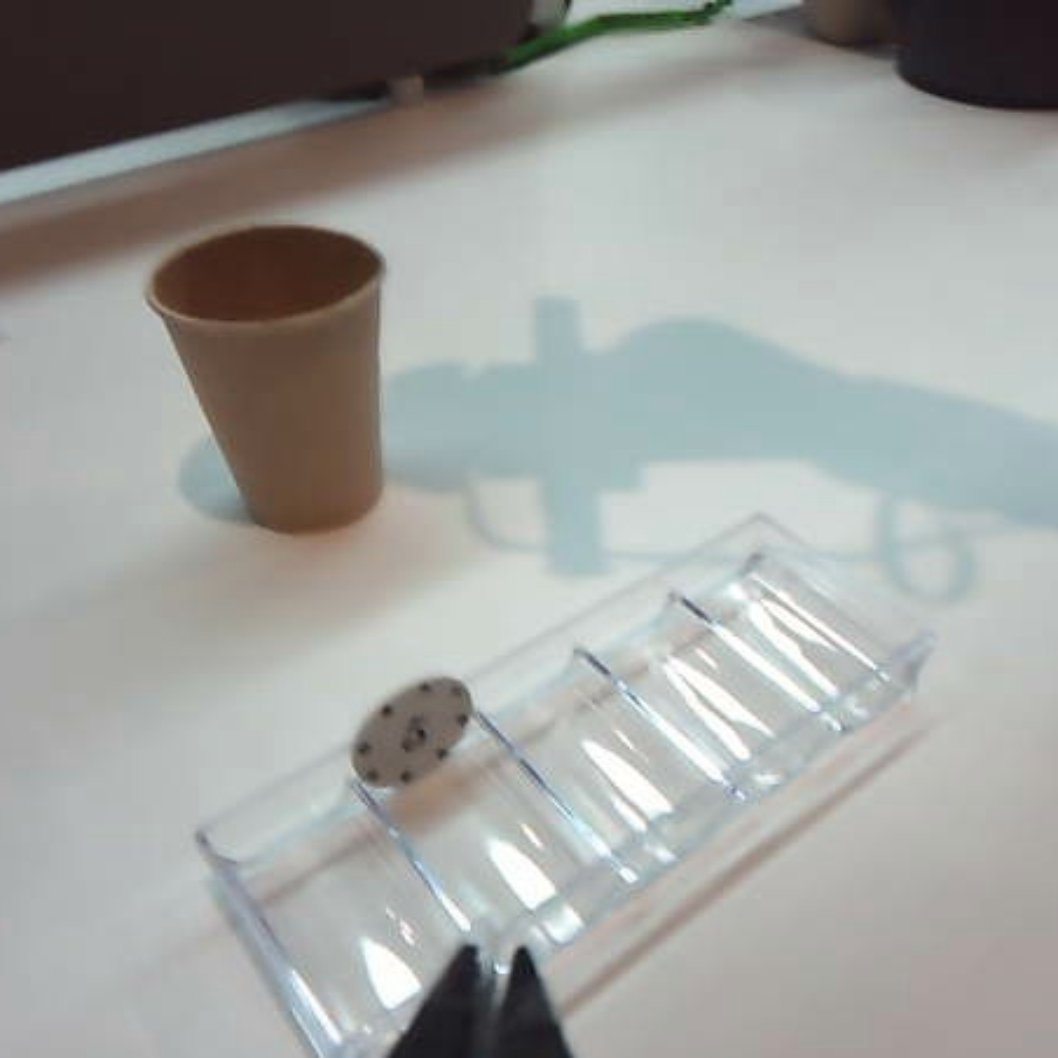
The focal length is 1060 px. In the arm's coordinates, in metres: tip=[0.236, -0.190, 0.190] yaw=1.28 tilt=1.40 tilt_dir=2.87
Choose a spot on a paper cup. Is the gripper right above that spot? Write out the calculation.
Paper cup: pixel (275, 378)
Spot straight below the gripper: below the image
Offset right in the image ≈ -0.099 m
Offset up in the image ≈ 0.248 m
Image right, in the arm's axes = (cos(yaw), sin(yaw)) = (cos(1.28), sin(1.28)) = (0.287, 0.958)
Image up, in the arm's axes = (-sin(yaw), cos(yaw)) = (-0.958, 0.287)
Move = offset right · image right + offset up · image up = -0.099 · (0.287, 0.958) + 0.248 · (-0.958, 0.287) = (-0.266, -0.024) m
Target = tip + move = (0.236, -0.190) + (-0.266, -0.024) = (-0.030, -0.214) m
Distance to move = √((-0.266)² + (-0.024)²) = 0.267 m
Lined up (within 0.02 m)? 0.267 ≥ 0.02, so no
